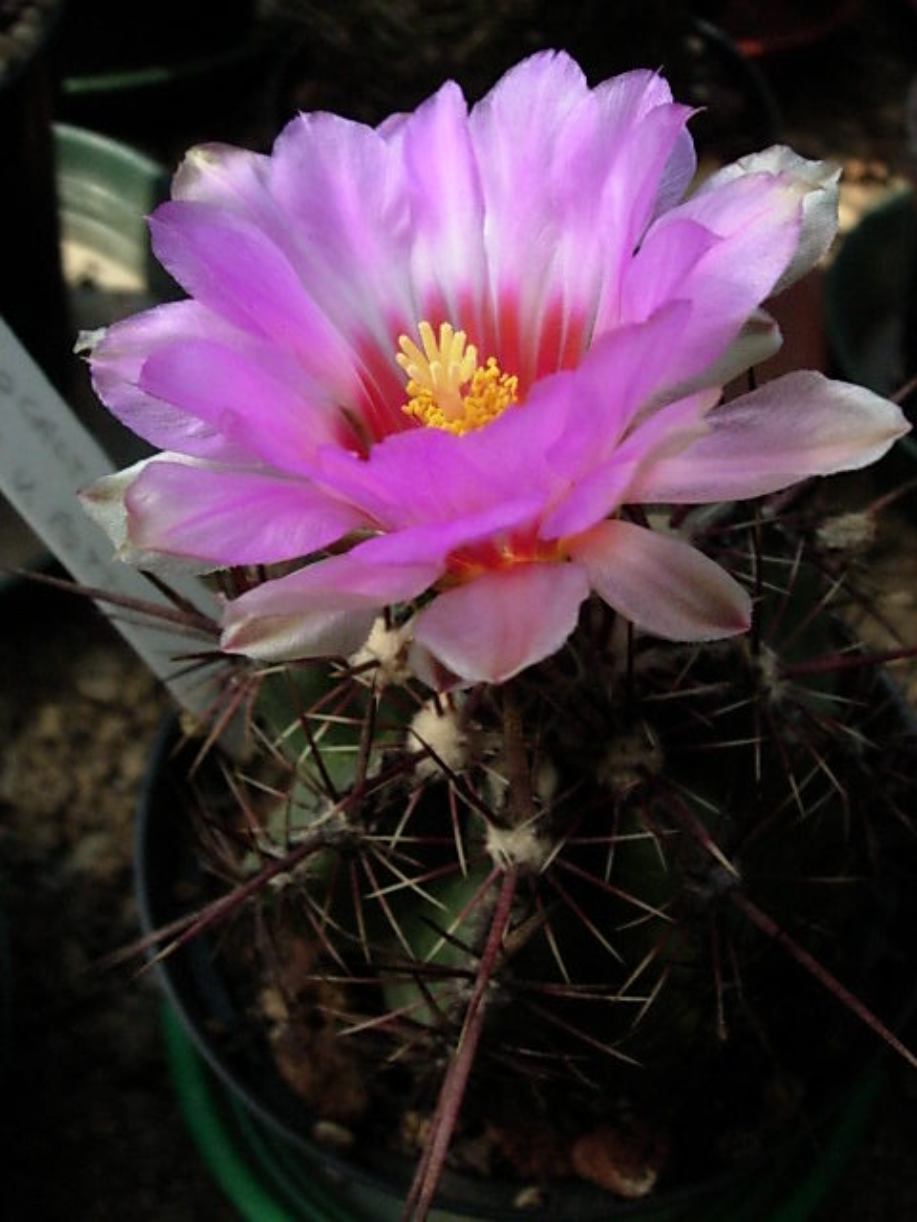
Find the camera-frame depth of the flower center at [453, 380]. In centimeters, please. 23.0 cm
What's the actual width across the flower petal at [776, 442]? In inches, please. 0.4 in
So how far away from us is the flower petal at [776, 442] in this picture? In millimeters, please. 212 mm
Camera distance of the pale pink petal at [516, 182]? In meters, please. 0.225 m
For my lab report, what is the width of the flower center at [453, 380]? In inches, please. 0.5 in
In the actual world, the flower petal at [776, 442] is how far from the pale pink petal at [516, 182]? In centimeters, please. 3.6 cm
